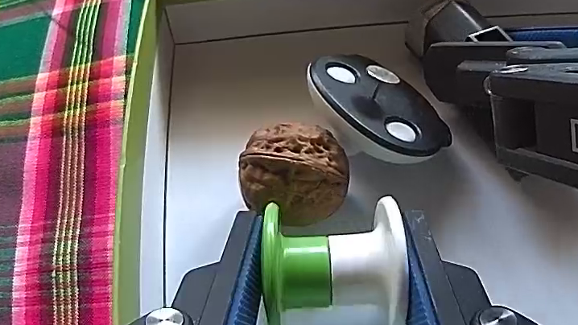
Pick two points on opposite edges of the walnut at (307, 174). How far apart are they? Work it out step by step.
True size ≈ 2.9 cm
Edge pixels: (237, 174), (349, 174)
Apparent size = 349 − 237 = 112 px
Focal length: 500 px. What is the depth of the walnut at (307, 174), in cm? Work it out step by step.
Distance = focal length × true size ÷ apparent size = 500 × 2.9 ÷ 112 = 12.9 cm
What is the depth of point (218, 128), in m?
0.158
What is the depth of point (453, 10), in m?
0.163
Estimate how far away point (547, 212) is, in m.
0.141
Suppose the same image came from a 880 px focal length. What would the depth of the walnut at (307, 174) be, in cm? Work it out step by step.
Distance = focal length × true size ÷ apparent size = 880 × 2.9 ÷ 112 = 22.8 cm
